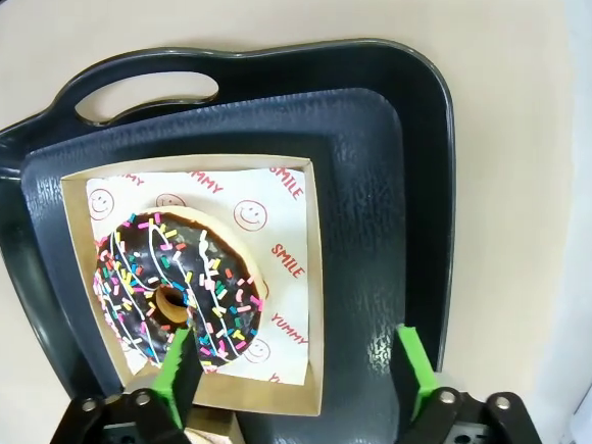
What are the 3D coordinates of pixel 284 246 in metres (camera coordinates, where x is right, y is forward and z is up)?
(-0.005, 0.167, -0.011)

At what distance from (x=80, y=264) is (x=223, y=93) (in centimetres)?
12.1

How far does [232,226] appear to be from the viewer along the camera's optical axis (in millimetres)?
167

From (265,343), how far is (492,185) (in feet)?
0.48

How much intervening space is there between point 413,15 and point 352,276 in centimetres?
13.7

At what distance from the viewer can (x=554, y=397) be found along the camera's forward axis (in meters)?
1.25

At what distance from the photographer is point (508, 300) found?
19.4 centimetres

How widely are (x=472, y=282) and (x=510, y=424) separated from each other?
12.6cm

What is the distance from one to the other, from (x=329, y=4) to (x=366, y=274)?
139 millimetres

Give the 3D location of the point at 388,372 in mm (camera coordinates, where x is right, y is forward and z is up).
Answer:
(59, 217, -95)

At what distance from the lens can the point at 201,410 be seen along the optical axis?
23.9cm

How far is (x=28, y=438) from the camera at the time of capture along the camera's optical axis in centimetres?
38.4

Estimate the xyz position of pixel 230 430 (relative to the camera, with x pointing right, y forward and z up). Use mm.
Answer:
(-44, 223, -142)

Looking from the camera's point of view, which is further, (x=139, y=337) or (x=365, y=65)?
(x=139, y=337)

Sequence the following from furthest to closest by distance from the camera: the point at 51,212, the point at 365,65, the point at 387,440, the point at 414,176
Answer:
1. the point at 387,440
2. the point at 51,212
3. the point at 414,176
4. the point at 365,65

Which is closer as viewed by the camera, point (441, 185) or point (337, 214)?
point (441, 185)

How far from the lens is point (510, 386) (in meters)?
0.22

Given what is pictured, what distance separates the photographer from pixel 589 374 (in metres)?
1.17

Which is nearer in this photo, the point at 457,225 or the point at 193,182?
the point at 193,182

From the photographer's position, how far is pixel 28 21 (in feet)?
0.57

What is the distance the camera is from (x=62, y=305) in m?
0.24

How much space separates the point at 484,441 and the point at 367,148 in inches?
5.26

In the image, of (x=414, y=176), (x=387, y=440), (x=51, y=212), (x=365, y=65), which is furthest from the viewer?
(x=387, y=440)
